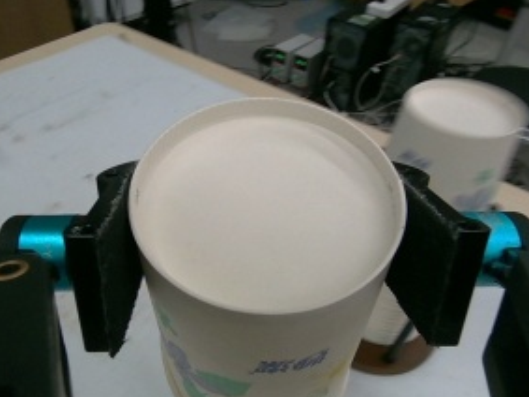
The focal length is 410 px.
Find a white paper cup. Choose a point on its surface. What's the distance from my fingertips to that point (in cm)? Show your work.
Where the fingertips would meet: at (257, 236), depth ~ 11.2 cm
White paper cup: at (460, 122), depth ~ 18.8 cm
Ahead = object depth - fingertip depth = 18.8 - 11.2 = 7.6 cm
Right of the fingertips ~ 10.1 cm
Down from the fingertips ~ -4.9 cm
Distance = sqrt(ahead**2 + right**2 + down**2) = sqrt(7.6**2 + 10.1**2 + (-4.9)**2) = 13.6 cm
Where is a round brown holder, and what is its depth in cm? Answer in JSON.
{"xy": [371, 360], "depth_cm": 28.7}
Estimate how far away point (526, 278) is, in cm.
6.6
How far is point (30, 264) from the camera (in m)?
0.07
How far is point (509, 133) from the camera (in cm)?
18.3
